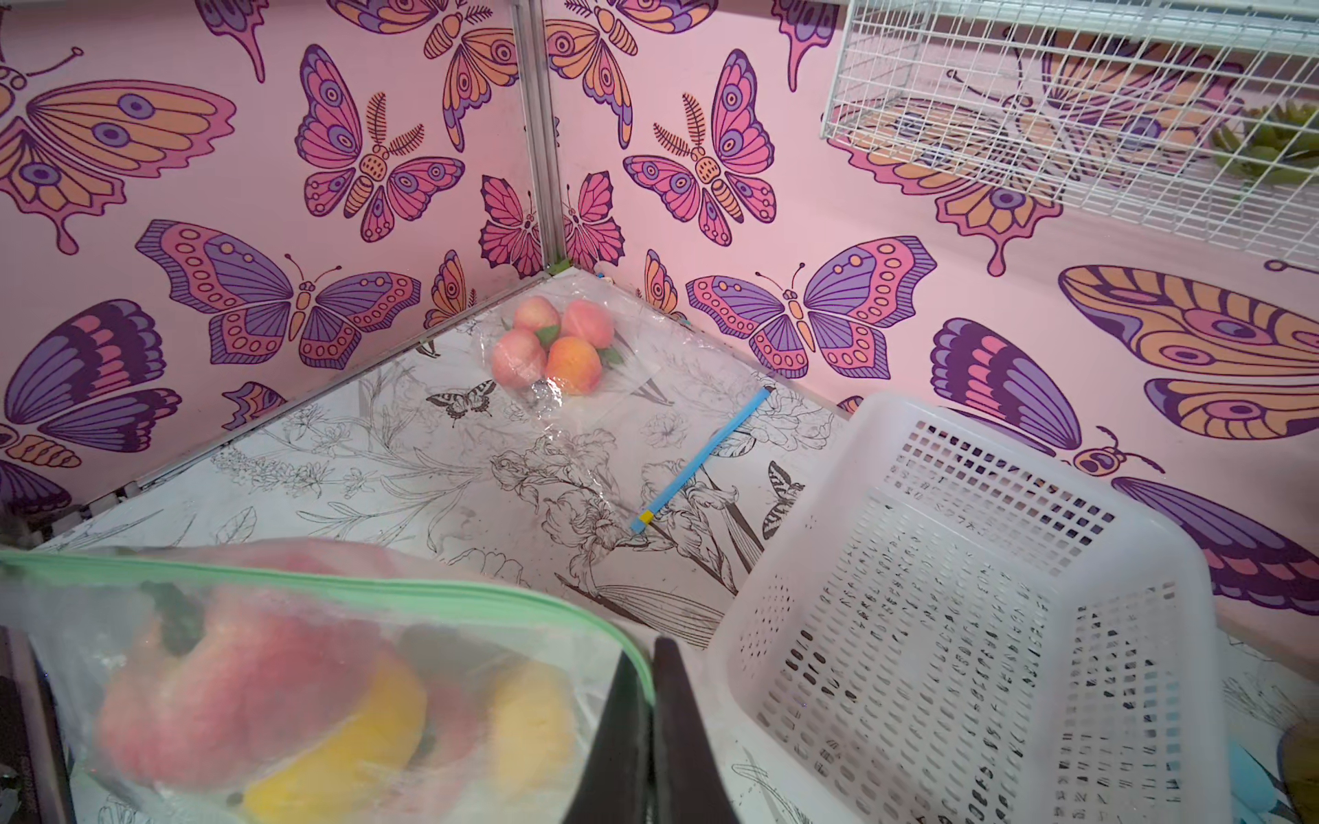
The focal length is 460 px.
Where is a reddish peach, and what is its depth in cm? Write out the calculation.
Position in the image: (519, 356)
Opposite edges: (492, 358), (545, 358)
Span in pixels = 545 - 492 = 53 px
True span: about 6.5 cm
Depth = focal length * true span / span in pixels = 460 * 6.5 / 53 = 56.4 cm
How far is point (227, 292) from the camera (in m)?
0.537
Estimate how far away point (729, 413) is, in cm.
59.1
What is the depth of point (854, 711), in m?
0.368
